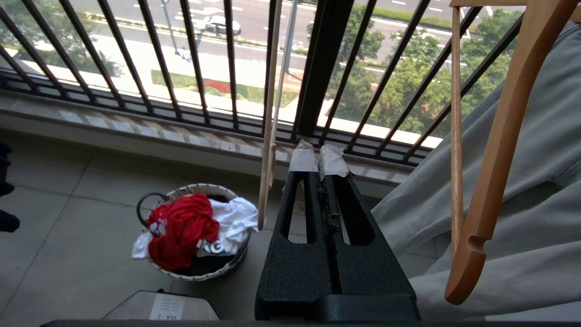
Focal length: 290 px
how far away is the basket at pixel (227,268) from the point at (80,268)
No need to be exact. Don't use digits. seven hundred thirty-three millimetres
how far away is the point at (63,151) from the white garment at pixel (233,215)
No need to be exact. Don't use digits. one thousand fifty-one millimetres
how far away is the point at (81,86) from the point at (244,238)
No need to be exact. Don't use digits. nine hundred six millimetres
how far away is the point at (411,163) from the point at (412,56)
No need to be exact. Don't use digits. five hundred forty millimetres
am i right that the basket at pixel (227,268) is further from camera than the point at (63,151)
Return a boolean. false
